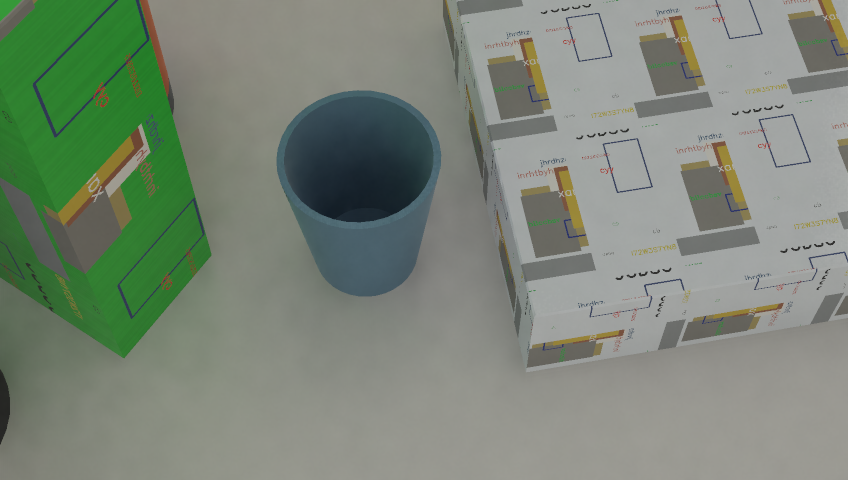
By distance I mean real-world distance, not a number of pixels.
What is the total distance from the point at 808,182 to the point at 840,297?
0.166ft

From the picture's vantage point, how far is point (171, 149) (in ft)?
1.759

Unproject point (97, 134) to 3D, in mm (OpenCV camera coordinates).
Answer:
(-113, -37, 484)

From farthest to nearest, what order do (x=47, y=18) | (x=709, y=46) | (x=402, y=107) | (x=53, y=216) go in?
(x=709, y=46)
(x=402, y=107)
(x=53, y=216)
(x=47, y=18)

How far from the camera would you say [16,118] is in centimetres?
43.8

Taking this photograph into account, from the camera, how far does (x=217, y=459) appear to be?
1.875 ft

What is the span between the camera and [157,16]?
685 mm

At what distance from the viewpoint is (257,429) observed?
57.8cm

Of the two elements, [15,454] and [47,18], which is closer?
[47,18]

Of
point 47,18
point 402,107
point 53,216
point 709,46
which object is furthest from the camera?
point 709,46

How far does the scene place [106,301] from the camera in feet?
1.813

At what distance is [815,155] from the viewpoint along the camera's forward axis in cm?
58.0

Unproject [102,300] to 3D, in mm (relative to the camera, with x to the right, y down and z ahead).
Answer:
(-127, 24, 549)

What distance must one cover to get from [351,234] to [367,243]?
0.011 m

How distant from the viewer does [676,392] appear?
0.585 metres

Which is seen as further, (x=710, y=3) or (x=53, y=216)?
(x=710, y=3)

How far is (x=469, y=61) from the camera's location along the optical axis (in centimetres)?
61.0

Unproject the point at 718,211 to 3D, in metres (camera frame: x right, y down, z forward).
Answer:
(0.120, -0.012, 0.567)

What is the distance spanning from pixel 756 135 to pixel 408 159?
0.480 ft

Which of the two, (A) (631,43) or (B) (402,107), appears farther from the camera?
(A) (631,43)

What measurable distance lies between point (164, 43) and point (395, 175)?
0.499 feet

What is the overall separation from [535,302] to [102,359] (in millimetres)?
189

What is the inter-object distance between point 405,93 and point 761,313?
19.7 cm
